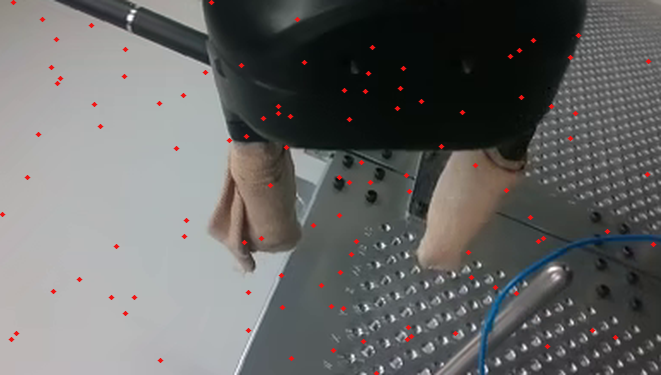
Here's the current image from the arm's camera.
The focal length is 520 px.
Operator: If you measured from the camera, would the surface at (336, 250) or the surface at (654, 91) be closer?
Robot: The surface at (336, 250).
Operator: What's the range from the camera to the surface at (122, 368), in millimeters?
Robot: 305 mm.
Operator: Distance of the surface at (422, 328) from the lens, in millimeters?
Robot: 369 mm.
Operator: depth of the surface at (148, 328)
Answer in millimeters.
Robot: 325 mm.
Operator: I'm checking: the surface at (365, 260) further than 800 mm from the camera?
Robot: No.
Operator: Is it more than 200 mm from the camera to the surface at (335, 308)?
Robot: Yes.
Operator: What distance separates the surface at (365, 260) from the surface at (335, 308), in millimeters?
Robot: 51 mm.
